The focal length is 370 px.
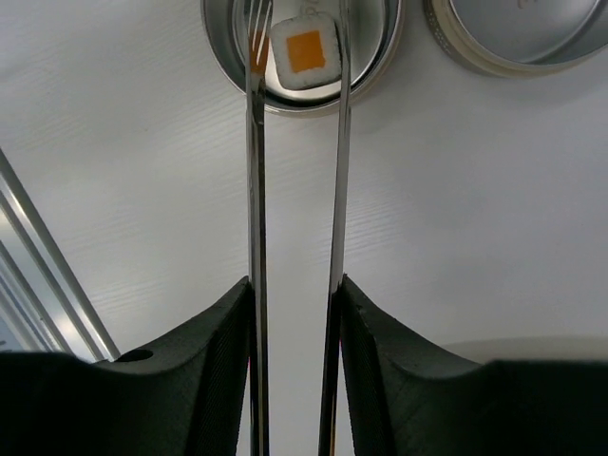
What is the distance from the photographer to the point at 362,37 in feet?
0.792

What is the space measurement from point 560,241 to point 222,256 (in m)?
0.265

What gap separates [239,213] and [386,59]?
155mm

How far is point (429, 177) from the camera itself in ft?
0.893

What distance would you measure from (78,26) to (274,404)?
1.182ft

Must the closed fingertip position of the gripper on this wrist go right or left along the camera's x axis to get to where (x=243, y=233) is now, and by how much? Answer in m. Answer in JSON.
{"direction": "left", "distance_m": 0.046}

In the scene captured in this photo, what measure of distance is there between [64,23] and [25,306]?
0.263 m

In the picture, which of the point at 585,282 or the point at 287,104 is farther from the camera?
the point at 585,282

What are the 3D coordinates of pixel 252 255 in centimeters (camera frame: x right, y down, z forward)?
(-4.3, 2.0, 31.1)

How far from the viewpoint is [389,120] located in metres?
0.262

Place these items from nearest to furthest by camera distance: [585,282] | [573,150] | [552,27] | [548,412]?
[548,412], [552,27], [573,150], [585,282]

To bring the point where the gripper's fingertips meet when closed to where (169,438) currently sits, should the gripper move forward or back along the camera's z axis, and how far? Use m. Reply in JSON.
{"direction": "back", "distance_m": 0.091}

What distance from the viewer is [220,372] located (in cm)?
8.1

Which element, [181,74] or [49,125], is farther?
[49,125]

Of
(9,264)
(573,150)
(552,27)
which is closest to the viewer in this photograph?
(552,27)

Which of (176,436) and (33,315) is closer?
(176,436)

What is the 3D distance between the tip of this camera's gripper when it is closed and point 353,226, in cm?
15.2

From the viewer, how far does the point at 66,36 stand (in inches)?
10.63

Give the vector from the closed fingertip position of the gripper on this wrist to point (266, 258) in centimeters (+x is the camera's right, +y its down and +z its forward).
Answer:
(-2.7, 0.3, 16.3)

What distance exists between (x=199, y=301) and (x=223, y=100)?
6.89 inches

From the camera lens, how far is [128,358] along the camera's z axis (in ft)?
0.231

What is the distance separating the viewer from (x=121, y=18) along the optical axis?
0.261m

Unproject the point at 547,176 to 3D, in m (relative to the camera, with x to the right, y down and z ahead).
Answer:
(0.174, -0.039, 0.262)

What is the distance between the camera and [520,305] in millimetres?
298

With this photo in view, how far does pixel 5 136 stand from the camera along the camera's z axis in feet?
0.993

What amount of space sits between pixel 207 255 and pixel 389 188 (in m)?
0.160

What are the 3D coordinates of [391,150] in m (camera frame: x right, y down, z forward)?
(0.064, -0.058, 0.269)
